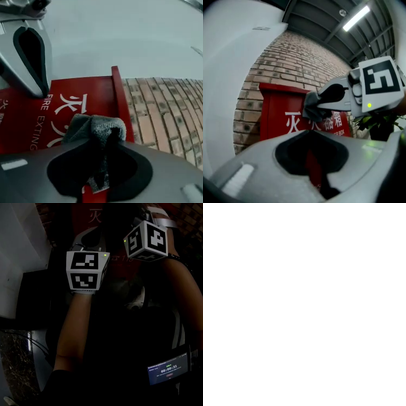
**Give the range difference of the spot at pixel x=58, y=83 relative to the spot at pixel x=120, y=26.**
-16.0 centimeters

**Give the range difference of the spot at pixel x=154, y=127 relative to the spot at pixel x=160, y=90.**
-9.8 centimeters

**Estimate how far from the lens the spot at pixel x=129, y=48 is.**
36.4 centimeters

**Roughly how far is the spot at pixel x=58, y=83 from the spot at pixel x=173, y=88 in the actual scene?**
57.3 centimeters

